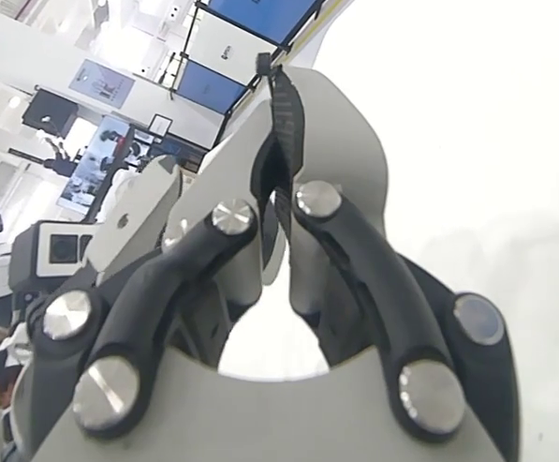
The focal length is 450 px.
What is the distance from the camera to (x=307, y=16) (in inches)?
132.77

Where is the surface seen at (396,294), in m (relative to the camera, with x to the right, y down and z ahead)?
(0.021, 0.009, 0.080)

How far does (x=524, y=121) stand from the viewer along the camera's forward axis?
8.67 inches

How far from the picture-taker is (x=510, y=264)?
21.3 cm

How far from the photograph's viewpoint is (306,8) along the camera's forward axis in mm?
3257

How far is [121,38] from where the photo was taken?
6.41 meters

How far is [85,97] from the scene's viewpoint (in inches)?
211.48

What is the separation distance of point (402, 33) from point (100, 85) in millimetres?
5865

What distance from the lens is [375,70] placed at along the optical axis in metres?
0.41

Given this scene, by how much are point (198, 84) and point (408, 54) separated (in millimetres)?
5256

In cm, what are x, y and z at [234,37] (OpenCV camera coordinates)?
(-43.2, -199.5, 397.8)

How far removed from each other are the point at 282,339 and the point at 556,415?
0.868ft

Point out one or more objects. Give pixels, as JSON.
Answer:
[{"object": "thin black zip tie", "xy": [283, 119]}]

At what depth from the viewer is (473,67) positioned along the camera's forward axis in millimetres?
268
